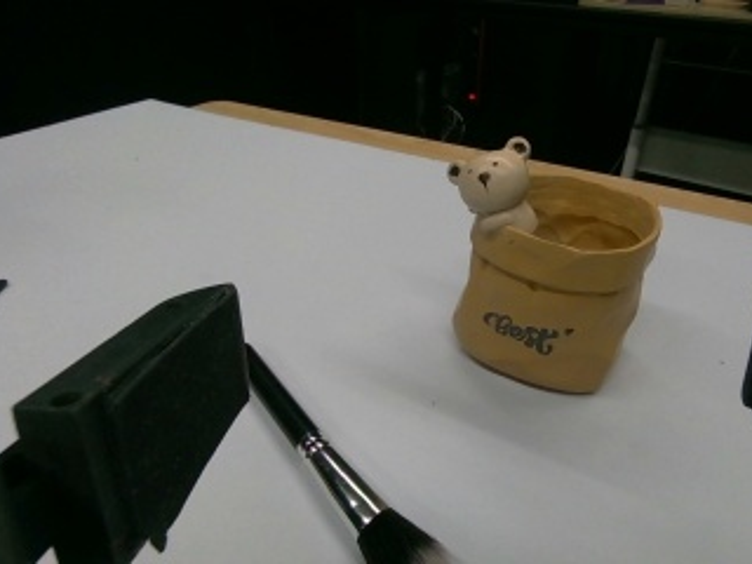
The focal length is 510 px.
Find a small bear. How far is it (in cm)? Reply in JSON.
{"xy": [492, 182], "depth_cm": 19.1}
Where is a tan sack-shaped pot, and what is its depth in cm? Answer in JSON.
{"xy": [546, 306], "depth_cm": 20.3}
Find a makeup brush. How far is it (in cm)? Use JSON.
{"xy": [374, 522], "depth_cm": 16.6}
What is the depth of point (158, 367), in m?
0.063
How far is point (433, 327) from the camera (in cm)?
27.1
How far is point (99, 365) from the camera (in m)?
0.061
